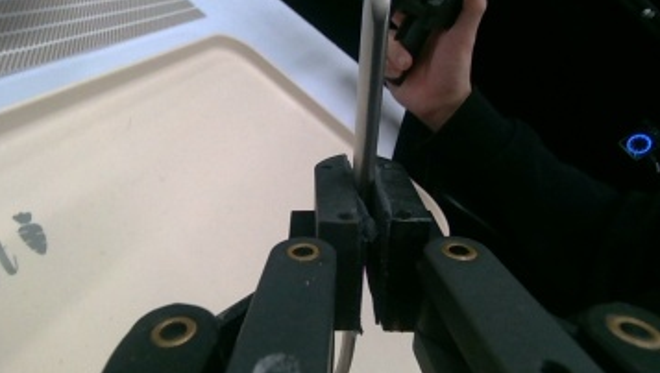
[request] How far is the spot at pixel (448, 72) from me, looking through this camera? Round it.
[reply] 42 cm from the camera.
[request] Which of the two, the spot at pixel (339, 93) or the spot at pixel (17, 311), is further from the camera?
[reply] The spot at pixel (339, 93), I'd say.
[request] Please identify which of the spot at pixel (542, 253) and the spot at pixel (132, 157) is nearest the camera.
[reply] the spot at pixel (132, 157)
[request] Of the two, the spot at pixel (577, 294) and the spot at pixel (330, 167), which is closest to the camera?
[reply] The spot at pixel (330, 167), I think.
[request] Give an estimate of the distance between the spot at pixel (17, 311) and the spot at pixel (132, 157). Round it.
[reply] approx 9 cm
